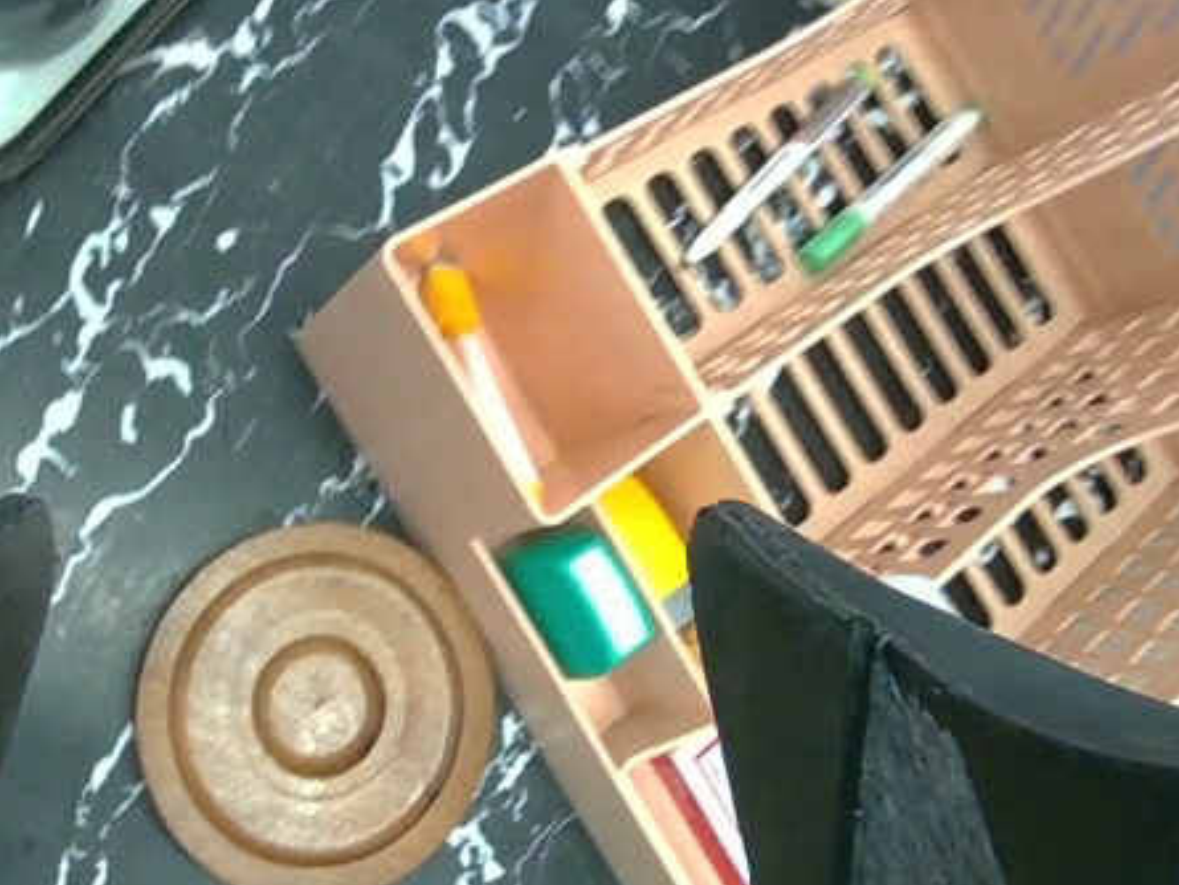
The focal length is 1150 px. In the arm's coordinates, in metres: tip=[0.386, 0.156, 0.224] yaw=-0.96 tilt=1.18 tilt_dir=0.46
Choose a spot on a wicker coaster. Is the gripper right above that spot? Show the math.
Wicker coaster: at (316, 674)
Where the gripper would land: (152, 632)
Gap right in the picture ≈ 0.050 m
Gap up in the picture ≈ -0.012 m
Picture right, in the arm's axes = (cos(yaw), sin(yaw)) = (cos(-0.96), sin(-0.96)) = (0.574, -0.819)
Picture up, in the arm's axes = (-sin(yaw), cos(yaw)) = (0.819, 0.574)
Move = gap right × picture right + gap up × picture up = 0.050 × (0.574, -0.819) + (-0.012) × (0.819, 0.574) = (0.019, -0.048) m
Goal = tip + move = (0.386, 0.156) + (0.019, -0.048) = (0.405, 0.108) m
Length of the move = √(0.019² + (-0.048)²) = 0.052 m
Lined up (within 0.02 m)? 0.052 ≥ 0.02, so no
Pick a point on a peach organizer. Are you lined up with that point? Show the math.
Peach organizer: at (1143, 401)
Where the gripper would land: (152, 632)
Gap right in the picture ≈ 0.307 m
Gap up in the picture ≈ 0.073 m
Picture right, in the arm's axes = (cos(yaw), sin(yaw)) = (cos(-0.96), sin(-0.96)) = (0.574, -0.819)
Picture up, in the arm's axes = (-sin(yaw), cos(yaw)) = (0.819, 0.574)
Move = gap right × picture right + gap up × picture up = 0.307 × (0.574, -0.819) + 0.073 × (0.819, 0.574) = (0.236, -0.210) m
Goal = tip + move = (0.386, 0.156) + (0.236, -0.210) = (0.622, -0.054) m
Length of the move = √(0.236² + (-0.210)²) = 0.316 m
Lined up (within 0.02 m)? 0.316 ≥ 0.02, so no
